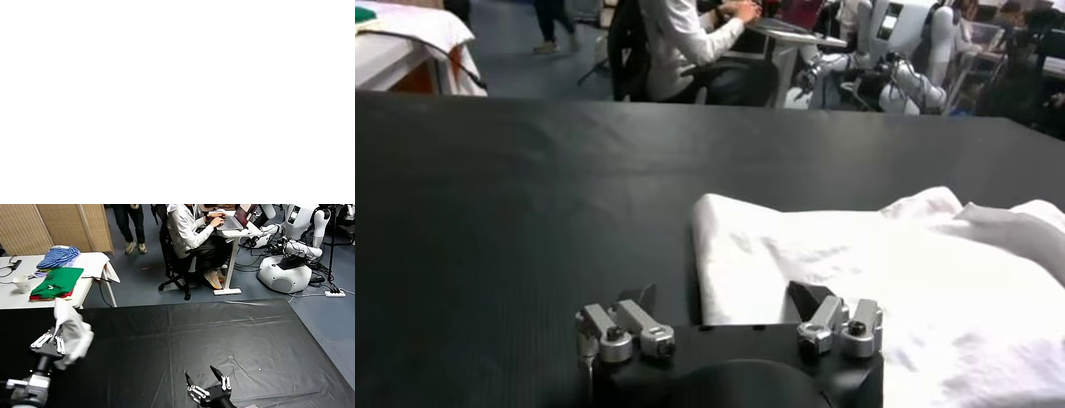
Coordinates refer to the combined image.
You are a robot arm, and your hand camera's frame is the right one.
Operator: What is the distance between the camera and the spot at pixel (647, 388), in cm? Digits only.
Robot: 14.9
